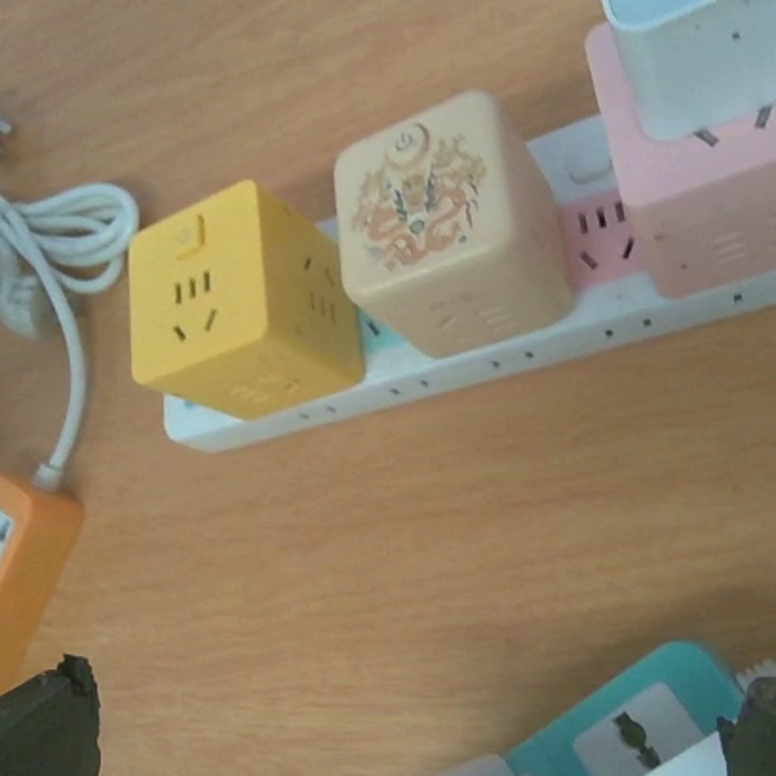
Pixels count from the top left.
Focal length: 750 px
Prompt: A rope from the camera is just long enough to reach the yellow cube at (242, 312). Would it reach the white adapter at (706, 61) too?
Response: Yes.

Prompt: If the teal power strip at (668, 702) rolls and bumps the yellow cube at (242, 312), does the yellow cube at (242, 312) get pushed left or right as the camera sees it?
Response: Left.

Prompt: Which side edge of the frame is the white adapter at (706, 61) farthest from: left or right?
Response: Left.

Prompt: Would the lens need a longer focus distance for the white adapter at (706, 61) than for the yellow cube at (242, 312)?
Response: No.

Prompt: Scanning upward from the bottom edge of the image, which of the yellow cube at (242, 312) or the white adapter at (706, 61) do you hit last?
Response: The white adapter.

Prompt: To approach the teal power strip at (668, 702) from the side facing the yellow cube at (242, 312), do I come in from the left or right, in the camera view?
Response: Left.

